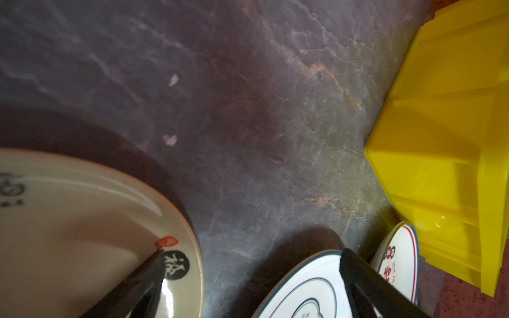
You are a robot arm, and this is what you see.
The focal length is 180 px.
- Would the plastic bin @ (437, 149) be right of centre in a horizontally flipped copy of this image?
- no
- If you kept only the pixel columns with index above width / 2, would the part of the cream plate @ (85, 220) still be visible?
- no
